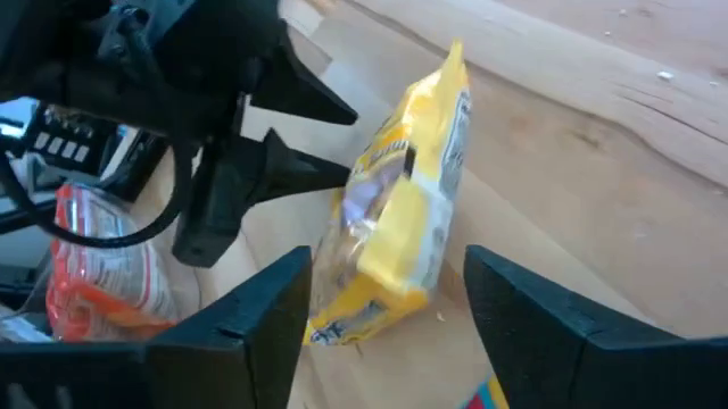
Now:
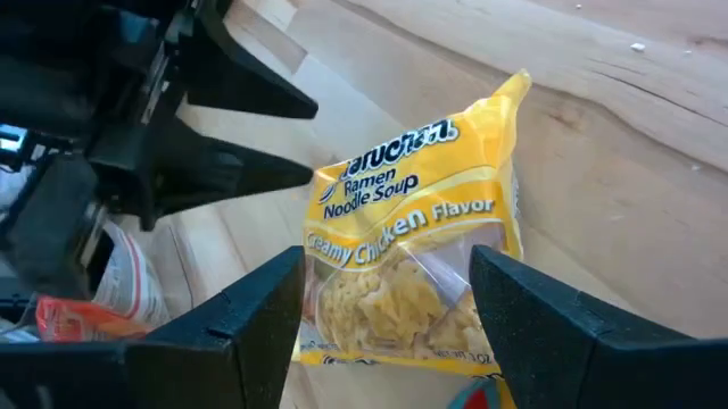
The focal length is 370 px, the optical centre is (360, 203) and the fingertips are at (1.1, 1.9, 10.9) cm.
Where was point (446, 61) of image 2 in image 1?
[473, 77]
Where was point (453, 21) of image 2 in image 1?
[482, 38]
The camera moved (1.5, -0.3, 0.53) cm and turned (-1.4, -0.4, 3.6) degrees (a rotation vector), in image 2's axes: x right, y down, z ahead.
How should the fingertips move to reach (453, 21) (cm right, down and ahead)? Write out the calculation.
In image 1: (482, 38)
Lens distortion: small
Without the rotation = (482, 38) rotated by (1.4, 0.4, -3.6) degrees = (475, 19)
Parallax in x = 475 - 453 = 22 px
Pixels from centre = 475 - 360 = 115 px
Depth = (focal length * move right - pixels from centre * move ahead) / parallax = (370 * 1.5 - 115 * 0.53) / 22 = (555 - 60.95) / 22 = 494.05 / 22 = 22.5 cm
Right of the camera = (x - centre x) * depth / focal length = (453 - 360) * 22.5 / 370 = 5.7 cm
Down from the camera = (y - centre y) * depth / focal length = (21 - 203) * 22.5 / 370 = -11.1 cm
Offset = (right, down, depth) - fingertips = (5.7, -11.1, 22.5) - (1.1, 1.9, 10.9) = (4.6, -13.0, 11.6) cm
Would closing now pinch that exact spot? no
